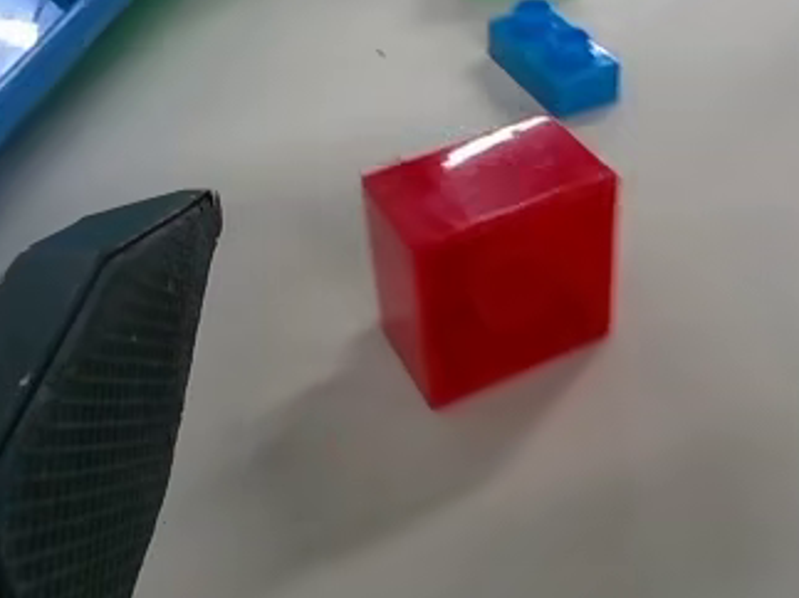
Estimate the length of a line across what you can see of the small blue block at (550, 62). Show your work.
Actual size ≈ 1.8 cm
Edges: (525, 90), (580, 30)
Apparent size = √((580 - 525)² + (90 - 30)²) = 81 px
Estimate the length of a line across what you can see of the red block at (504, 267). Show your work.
Actual size ≈ 3.7 cm
Edges: (463, 141), (536, 364)
Apparent size = √((536 - 463)² + (364 - 141)²) = 235 px
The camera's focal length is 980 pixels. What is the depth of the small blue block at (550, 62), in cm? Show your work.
Distance = focal length × actual size / apparent size = 980 × 1.8 / 81 = 21.8 cm
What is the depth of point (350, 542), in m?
0.132
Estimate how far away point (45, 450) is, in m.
0.063
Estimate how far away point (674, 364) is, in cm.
15.4
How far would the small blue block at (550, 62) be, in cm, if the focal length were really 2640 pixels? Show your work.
Distance = focal length × actual size / apparent size = 2640 × 1.8 / 81 = 58.7 cm
